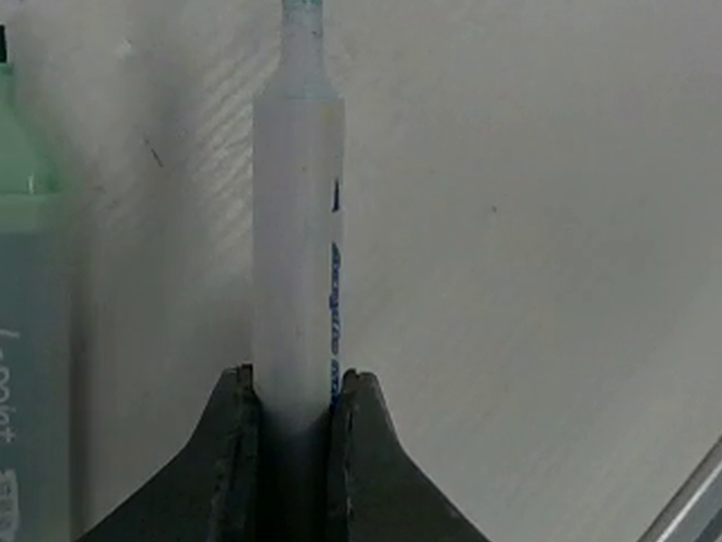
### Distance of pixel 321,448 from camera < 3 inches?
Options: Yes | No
No

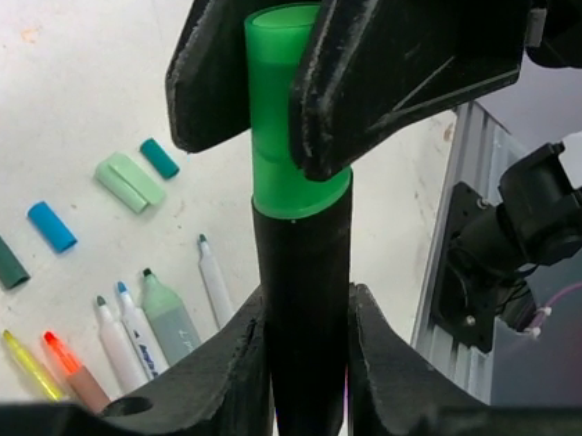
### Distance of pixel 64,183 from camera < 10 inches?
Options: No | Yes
No

